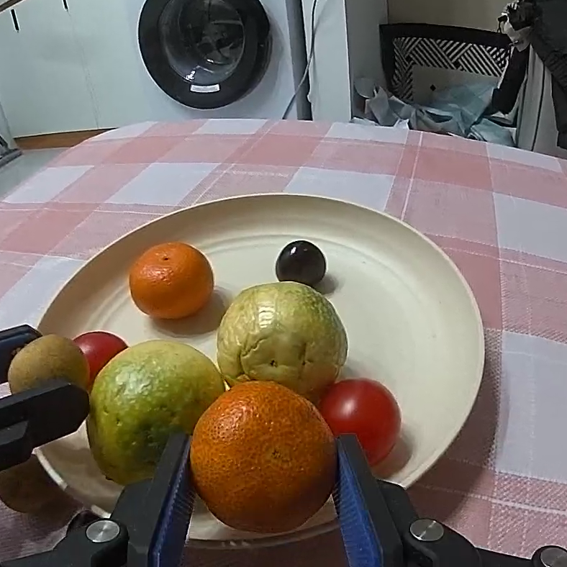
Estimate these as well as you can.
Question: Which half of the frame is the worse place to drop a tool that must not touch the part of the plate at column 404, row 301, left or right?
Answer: right

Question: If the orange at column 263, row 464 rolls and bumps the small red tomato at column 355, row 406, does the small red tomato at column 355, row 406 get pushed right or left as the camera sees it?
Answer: right

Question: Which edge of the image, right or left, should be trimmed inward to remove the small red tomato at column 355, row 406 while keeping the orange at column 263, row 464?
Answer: right

